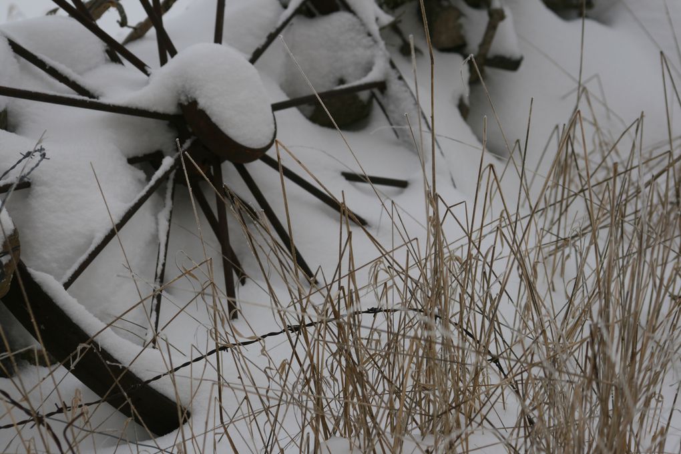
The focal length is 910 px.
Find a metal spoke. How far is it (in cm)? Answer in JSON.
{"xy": [163, 259], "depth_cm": 181.1}
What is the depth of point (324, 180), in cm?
209.3
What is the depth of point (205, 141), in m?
1.834
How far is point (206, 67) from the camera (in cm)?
181.4
